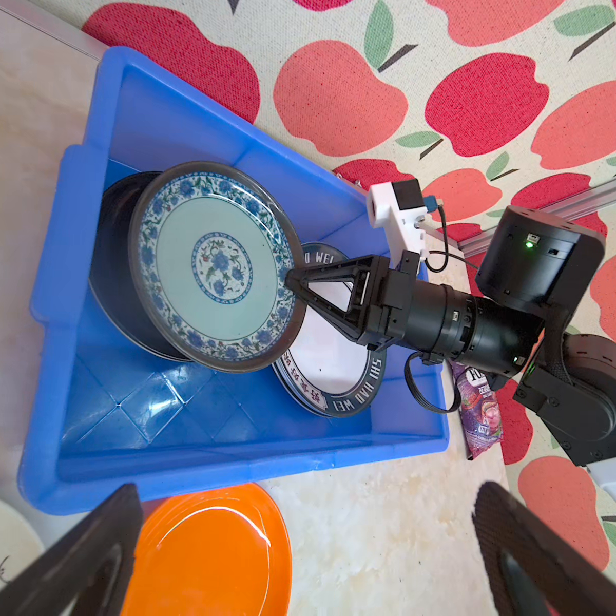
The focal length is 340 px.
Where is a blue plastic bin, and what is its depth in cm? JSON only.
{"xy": [178, 428], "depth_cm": 27.3}
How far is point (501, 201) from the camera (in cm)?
69.2
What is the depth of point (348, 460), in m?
0.262
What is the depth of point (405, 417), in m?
0.400
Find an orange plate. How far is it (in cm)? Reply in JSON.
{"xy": [212, 550], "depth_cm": 26.8}
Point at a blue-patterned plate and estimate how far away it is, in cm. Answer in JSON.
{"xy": [216, 251], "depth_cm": 27.3}
